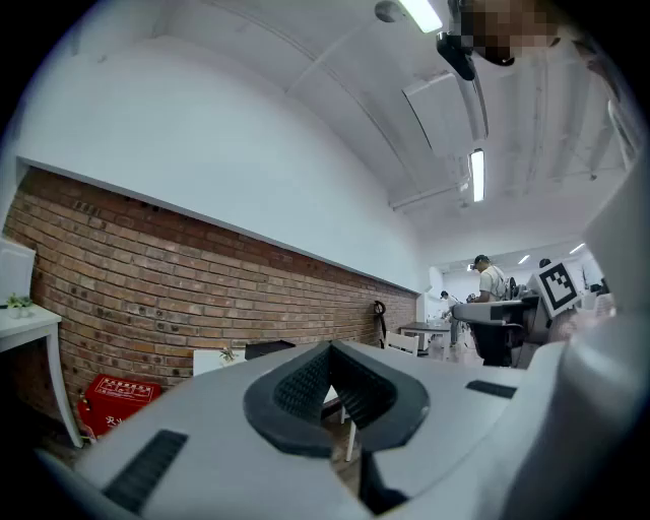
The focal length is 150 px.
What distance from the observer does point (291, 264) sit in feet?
3.67

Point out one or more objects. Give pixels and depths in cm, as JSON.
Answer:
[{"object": "dark box", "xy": [266, 348], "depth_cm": 69.0}]

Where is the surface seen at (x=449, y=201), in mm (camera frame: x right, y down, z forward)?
(2575, -1251, 2576)

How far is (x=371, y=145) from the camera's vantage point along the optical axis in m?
1.79

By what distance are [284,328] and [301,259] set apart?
1.725ft

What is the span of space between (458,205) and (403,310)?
2.58 metres

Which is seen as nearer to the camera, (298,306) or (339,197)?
(298,306)

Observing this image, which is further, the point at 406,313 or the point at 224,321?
the point at 406,313

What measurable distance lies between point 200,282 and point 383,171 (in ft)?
8.96

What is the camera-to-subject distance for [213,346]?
65.8 centimetres

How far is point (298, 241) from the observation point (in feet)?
3.34

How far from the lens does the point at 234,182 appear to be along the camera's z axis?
74.6cm

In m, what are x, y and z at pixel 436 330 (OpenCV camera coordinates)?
(1.756, 1.110, 2.015)

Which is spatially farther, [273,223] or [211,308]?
[273,223]

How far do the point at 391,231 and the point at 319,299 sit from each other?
1.71 metres

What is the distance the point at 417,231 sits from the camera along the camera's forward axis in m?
3.73

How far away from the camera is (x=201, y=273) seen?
2.271 ft

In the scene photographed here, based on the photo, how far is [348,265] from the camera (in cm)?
137.7
